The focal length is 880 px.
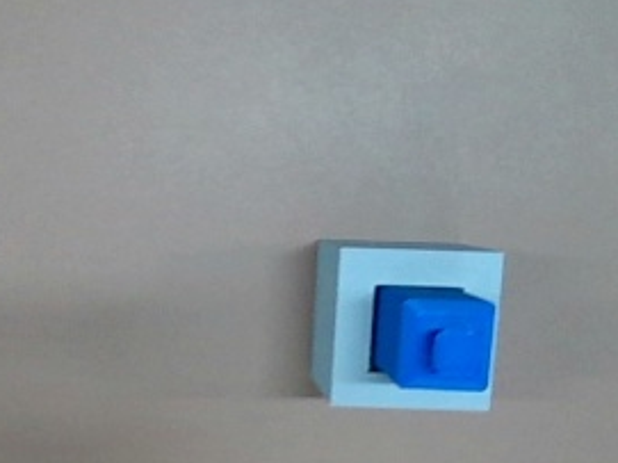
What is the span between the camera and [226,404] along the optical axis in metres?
0.572

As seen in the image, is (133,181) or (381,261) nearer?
(381,261)

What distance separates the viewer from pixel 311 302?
1.892ft

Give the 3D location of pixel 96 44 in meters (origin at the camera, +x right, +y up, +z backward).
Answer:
(-0.132, 0.116, -0.549)

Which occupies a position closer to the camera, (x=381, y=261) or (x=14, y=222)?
(x=381, y=261)

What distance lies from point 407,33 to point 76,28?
0.204 meters

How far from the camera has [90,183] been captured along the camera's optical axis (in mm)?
552

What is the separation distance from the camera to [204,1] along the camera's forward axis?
1.826ft

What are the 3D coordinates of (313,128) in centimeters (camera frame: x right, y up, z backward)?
(0.1, 6.3, -57.1)

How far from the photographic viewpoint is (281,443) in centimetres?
57.9

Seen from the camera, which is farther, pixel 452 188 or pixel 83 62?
pixel 452 188

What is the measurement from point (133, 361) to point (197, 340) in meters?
0.044

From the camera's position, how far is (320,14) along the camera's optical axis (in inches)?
22.35

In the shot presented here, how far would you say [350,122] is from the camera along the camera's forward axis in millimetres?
574

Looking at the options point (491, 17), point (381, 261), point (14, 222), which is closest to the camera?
point (381, 261)

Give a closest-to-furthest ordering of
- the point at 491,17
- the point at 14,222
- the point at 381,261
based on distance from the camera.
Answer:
the point at 381,261, the point at 14,222, the point at 491,17

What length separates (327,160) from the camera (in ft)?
1.882

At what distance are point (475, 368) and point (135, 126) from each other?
25.5cm

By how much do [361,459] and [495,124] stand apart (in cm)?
23.2

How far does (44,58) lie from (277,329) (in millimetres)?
226

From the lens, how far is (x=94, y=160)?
55.2 centimetres

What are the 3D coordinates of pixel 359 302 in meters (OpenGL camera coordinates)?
(0.027, -0.040, -0.501)

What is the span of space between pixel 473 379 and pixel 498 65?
0.222 meters
